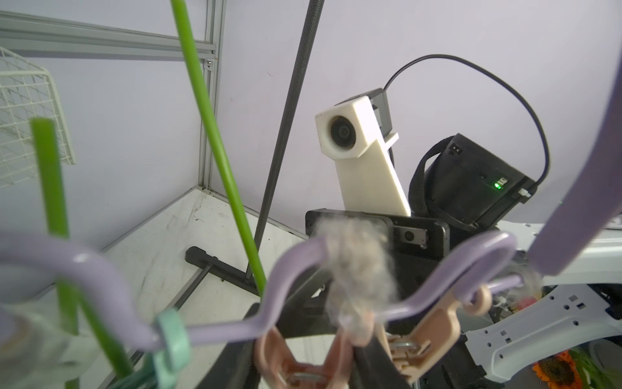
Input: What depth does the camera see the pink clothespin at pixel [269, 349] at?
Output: 3.0 inches.
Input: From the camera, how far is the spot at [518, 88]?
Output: 17.9 inches.
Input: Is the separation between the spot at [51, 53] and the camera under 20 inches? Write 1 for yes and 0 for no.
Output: 1
